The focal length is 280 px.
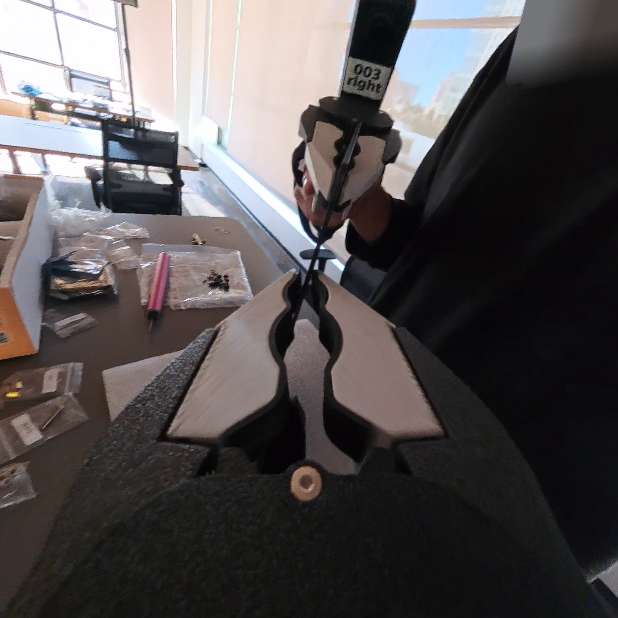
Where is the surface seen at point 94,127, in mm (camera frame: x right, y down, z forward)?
(-2499, -2135, 3268)

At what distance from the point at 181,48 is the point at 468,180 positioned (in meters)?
6.552

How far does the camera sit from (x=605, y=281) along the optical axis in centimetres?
21.4

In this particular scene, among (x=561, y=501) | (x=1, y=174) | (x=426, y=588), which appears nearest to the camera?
(x=426, y=588)

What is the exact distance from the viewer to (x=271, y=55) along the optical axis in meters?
2.938

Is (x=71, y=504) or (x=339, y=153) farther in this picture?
(x=339, y=153)

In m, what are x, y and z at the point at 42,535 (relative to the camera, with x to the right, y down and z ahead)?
(-0.189, 0.161, 0.210)

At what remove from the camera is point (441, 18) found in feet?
5.470

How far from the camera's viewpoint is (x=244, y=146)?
3717 mm

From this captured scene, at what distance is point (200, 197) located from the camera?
375.3 cm

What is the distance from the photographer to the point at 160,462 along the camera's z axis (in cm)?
6.0

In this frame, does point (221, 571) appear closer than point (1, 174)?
Yes

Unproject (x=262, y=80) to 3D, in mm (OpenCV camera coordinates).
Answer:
(-523, -2605, 3139)

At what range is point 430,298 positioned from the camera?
326 mm

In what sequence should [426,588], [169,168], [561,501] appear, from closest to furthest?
[426,588], [561,501], [169,168]

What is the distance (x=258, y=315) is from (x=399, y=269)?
0.305m

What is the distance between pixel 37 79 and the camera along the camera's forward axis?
421.9 centimetres

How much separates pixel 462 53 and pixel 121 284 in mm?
2235

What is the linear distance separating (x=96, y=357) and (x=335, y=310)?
0.343m

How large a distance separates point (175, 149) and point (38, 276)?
1.993m

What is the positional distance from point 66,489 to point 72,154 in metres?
2.303

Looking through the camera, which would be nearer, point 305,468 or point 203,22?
point 305,468

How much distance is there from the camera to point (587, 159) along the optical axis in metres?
0.222
